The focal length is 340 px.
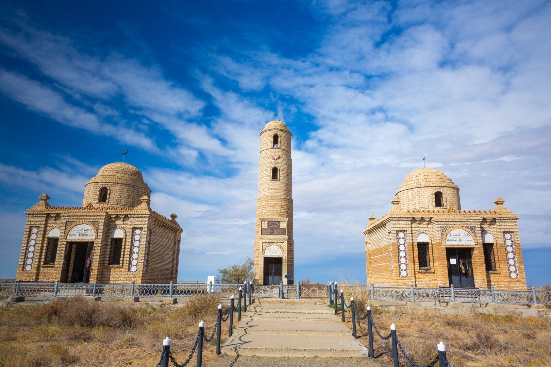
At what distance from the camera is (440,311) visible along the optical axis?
16.2 m

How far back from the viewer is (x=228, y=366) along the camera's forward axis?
8.35 meters

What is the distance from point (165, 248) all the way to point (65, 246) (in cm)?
631

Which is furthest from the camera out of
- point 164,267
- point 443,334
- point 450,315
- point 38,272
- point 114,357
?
point 164,267

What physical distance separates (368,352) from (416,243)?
1341 cm

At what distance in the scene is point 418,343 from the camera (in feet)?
34.1

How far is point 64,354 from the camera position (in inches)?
360

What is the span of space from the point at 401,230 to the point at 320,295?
7.02 meters

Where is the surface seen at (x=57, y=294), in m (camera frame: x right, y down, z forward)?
(-11.46, 5.85, 17.72)

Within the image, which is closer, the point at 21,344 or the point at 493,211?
the point at 21,344

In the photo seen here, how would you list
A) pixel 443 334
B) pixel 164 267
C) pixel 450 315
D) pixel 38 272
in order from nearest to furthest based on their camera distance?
pixel 443 334
pixel 450 315
pixel 38 272
pixel 164 267

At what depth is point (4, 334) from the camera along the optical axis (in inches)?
452

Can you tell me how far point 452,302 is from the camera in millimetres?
16703

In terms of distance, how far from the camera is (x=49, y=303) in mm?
14797

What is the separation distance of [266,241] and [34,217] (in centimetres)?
1534

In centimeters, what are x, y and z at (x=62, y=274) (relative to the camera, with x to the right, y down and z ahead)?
(-1295, 555, 2044)

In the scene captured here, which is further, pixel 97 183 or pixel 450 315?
pixel 97 183

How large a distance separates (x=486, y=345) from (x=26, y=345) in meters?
14.5

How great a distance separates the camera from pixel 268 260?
25.7 m

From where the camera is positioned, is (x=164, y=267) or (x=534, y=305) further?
(x=164, y=267)

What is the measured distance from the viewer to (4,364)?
27.4 ft

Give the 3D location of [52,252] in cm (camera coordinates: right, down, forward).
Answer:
(-1398, 437, 2111)

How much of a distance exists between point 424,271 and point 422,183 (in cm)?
658
